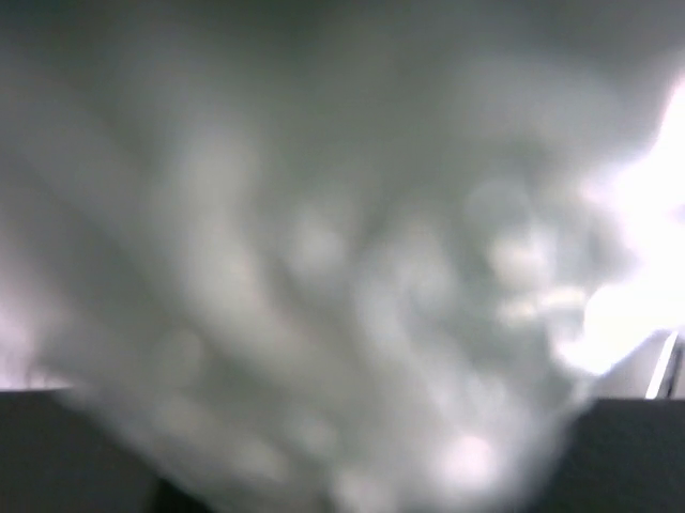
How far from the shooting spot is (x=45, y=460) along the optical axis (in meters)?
0.031

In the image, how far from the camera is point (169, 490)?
0.030 meters

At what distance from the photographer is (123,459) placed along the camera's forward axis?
0.102ft

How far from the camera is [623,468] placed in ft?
0.099

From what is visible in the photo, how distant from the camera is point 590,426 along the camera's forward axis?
3.3cm

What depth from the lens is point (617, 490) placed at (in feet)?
0.096

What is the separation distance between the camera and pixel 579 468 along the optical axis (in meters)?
0.030
